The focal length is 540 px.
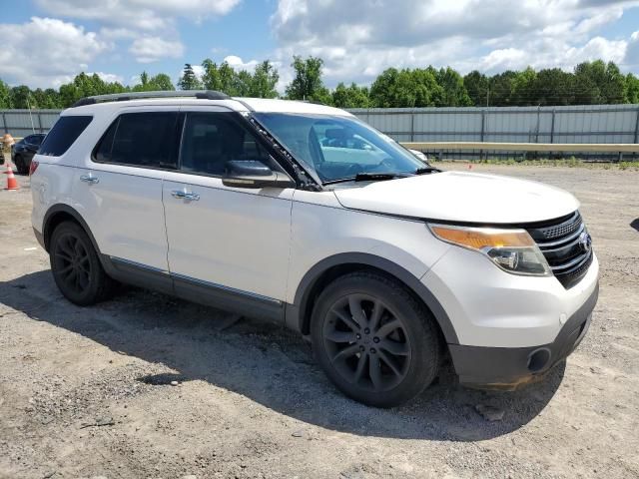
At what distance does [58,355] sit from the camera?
4.13 meters

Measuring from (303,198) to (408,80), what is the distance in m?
79.7

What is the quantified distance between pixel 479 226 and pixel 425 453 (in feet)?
4.13

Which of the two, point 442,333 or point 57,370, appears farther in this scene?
point 57,370

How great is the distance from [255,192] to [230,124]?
2.06 ft

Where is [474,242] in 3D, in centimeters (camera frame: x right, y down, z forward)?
(83, 2, 286)

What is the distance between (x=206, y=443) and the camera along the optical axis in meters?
3.00

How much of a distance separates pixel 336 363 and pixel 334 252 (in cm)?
73

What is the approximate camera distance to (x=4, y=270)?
258 inches

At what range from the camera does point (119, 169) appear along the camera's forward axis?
456 cm

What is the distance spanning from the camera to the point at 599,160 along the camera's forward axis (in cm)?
2262

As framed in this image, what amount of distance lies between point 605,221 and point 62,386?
8517 mm

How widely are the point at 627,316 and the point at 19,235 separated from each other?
8.51 meters

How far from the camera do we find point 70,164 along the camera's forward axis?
16.3 feet

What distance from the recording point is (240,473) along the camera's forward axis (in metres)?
2.74

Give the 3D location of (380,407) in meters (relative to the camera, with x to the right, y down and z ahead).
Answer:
(0.38, 1.03, 3.29)

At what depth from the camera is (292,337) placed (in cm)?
445

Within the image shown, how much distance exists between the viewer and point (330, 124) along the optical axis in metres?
4.36

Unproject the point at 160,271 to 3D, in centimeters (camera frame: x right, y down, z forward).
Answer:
(-128, 26, 433)

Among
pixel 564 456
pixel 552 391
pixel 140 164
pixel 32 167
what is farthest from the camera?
pixel 32 167

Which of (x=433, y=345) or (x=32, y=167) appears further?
(x=32, y=167)

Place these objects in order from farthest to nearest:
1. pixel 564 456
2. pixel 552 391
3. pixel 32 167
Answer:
pixel 32 167
pixel 552 391
pixel 564 456
